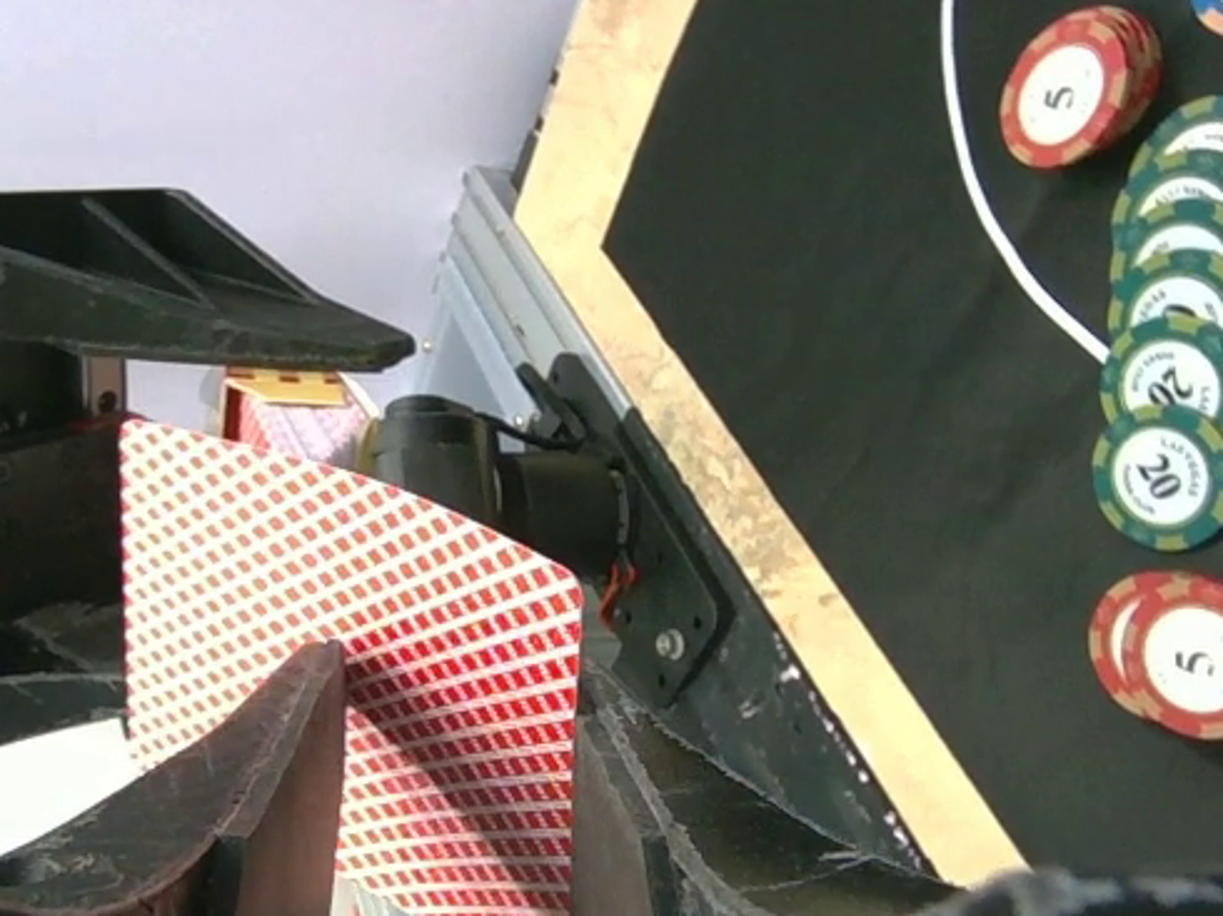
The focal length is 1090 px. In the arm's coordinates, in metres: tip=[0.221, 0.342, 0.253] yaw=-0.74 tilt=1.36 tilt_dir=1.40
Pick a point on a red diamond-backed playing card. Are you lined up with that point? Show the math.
Red diamond-backed playing card: pixel (285, 552)
Where the gripper would land, going straight down: (442, 720)
Offset right in the picture: about -0.008 m
Offset up in the picture: about 0.024 m
Picture right, in the arm's axes = (cos(yaw), sin(yaw)) = (cos(-0.74), sin(-0.74)) = (0.738, -0.674)
Picture up, in the arm's axes = (-sin(yaw), cos(yaw)) = (0.674, 0.738)
Move = offset right * picture right + offset up * picture up = -0.008 * (0.738, -0.674) + 0.024 * (0.674, 0.738) = (0.010, 0.023) m
Target = tip + move = (0.221, 0.342) + (0.010, 0.023) = (0.231, 0.365) m
Length of the move = sqrt(0.010^2 + 0.023^2) = 0.025 m
Lined up (within 0.02 m)? 0.025 >= 0.02, so no
